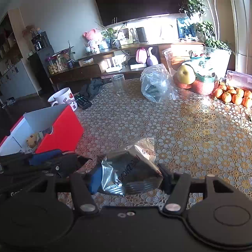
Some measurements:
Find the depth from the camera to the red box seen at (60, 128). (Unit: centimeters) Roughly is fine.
Approximately 36 centimeters.
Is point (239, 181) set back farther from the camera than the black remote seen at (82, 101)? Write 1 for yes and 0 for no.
0
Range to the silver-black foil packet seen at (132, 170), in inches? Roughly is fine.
Approximately 5 inches.
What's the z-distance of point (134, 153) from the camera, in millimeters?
Approximately 125 millimeters.
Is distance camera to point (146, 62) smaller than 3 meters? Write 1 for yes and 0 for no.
1
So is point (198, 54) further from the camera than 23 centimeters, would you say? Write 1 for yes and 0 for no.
1
